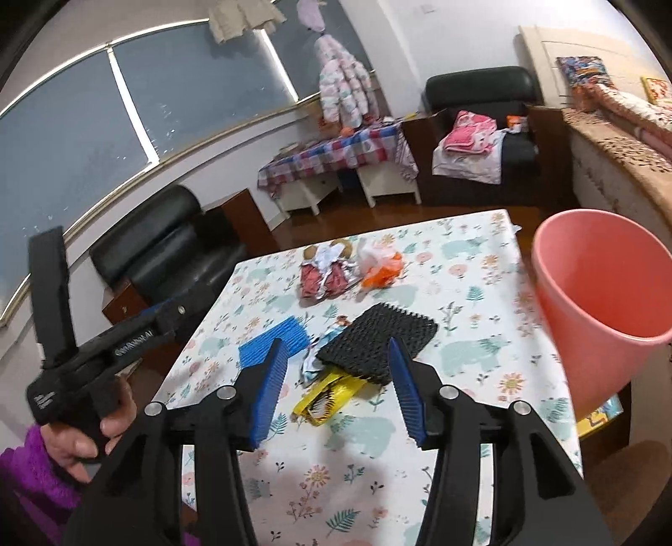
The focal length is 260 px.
Question: need distance the yellow wrapper @ [331, 397] to the surface at [262, 239]
Use centimeters. Digits only.
Answer: 115.8

Question: What is the depth separation between the yellow wrapper @ [331, 397] and the surface at [262, 239], the farther of the two in centimeters? Digits only.
Answer: 105.8

Question: Camera-to-surface at [298, 60] range in centimeters? Digits only.
Answer: 183.3

Question: What's the z-distance of the surface at [426, 272] from the camera in centimeters? Digits only.
Answer: 31.5

Question: What's the distance from my viewpoint to the surface at [377, 170] in centimeters? Digits only.
Answer: 155.0

Question: I'd like to know the distance between the surface at [401, 314] and the surface at [258, 219]. Use centimeters. Digits only.
Answer: 111.9

Question: Would you say the surface at [401, 314] lies more than 63 centimeters from where the camera is?
Answer: no

